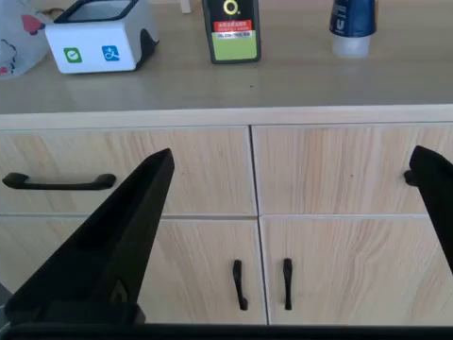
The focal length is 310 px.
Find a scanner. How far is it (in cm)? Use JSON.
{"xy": [98, 42], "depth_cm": 34.7}
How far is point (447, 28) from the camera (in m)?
0.475
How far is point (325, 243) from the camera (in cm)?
43.7
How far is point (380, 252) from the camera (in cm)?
45.4
